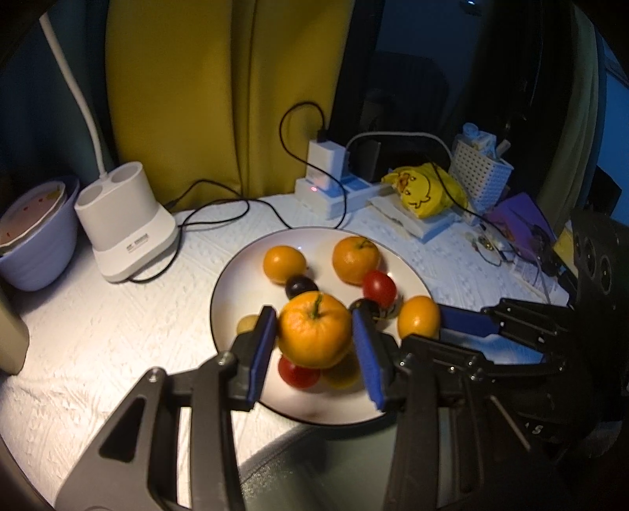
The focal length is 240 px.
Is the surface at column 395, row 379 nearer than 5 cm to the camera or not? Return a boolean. False
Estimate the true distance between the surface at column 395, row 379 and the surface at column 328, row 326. The estimated distance from the surface at column 328, row 326 to the surface at column 395, row 379 is 4.7 cm.
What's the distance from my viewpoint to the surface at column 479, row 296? The camera sees the surface at column 479, row 296 at a depth of 23.3 cm.
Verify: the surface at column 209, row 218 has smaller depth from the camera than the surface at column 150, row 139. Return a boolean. False
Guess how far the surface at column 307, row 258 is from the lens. Relative to the camera, the surface at column 307, row 258 sits at a depth of 22.9 cm.
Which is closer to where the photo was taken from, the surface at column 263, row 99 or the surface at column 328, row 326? Checking the surface at column 263, row 99 against the surface at column 328, row 326, the one with less depth is the surface at column 328, row 326.
